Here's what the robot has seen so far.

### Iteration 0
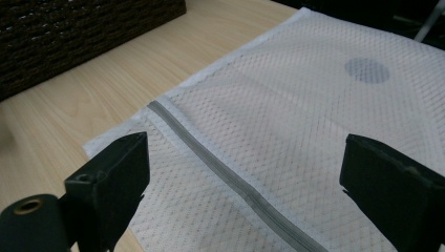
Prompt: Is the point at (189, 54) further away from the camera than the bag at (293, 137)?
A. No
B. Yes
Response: B

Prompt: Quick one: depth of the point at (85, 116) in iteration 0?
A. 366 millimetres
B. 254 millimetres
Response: B


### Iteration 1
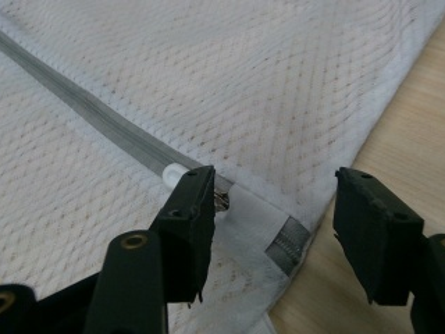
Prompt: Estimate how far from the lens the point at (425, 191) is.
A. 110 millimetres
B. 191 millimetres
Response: A

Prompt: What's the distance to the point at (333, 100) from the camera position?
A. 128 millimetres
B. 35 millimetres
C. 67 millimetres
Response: A

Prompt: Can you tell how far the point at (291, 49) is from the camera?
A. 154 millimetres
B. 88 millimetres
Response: A


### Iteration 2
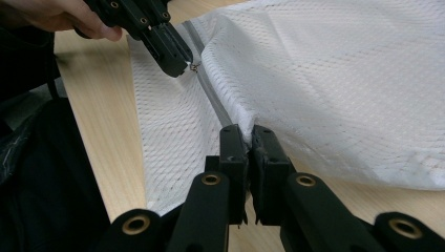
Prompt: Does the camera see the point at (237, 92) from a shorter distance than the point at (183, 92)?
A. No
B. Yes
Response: B

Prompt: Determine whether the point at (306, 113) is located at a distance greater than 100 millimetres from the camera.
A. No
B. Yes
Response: B


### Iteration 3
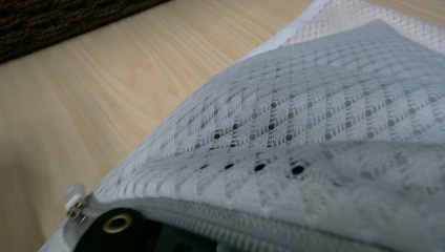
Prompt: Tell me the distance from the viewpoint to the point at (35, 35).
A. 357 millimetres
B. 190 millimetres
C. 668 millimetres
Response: B

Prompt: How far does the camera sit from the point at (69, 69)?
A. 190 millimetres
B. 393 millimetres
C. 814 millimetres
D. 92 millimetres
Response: A

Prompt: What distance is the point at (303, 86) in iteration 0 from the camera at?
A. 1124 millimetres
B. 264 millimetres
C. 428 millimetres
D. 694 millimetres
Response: B


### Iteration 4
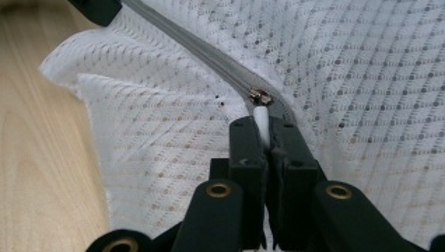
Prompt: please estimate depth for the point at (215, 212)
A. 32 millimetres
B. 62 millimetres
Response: B

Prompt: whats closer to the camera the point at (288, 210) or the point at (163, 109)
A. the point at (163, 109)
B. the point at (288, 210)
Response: B

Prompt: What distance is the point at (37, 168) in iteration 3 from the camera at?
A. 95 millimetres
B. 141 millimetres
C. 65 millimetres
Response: B

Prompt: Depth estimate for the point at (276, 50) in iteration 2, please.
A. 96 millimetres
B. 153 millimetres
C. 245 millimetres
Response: C

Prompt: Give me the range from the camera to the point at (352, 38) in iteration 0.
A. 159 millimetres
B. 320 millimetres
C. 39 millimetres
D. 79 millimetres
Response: B

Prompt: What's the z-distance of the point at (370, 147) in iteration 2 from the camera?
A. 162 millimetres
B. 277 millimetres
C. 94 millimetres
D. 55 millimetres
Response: A

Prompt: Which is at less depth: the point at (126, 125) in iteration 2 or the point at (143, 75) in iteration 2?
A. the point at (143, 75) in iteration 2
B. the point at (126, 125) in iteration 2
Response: B

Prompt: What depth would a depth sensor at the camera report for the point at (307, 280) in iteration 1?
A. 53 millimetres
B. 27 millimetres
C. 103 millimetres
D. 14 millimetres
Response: C

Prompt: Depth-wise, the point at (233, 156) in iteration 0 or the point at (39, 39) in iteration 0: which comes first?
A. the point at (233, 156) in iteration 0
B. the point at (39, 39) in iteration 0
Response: A

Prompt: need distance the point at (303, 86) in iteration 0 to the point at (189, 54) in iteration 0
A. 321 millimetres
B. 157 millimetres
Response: B

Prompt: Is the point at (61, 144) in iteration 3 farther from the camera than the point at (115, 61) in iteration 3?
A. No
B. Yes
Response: A

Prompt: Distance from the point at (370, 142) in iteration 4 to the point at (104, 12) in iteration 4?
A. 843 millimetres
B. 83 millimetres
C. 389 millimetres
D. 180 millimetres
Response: D

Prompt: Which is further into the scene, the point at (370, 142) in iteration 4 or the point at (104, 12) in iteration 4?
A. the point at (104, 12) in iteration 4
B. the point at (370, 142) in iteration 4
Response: A

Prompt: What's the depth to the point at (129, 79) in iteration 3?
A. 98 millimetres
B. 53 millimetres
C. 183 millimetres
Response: C

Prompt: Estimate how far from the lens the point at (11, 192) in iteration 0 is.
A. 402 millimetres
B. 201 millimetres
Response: B

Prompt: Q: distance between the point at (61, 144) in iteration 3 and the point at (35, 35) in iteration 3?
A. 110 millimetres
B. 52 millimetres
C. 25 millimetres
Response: A

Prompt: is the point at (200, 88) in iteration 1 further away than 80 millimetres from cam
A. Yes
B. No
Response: A

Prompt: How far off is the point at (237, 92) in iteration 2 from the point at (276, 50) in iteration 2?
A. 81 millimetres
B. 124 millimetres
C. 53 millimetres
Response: B

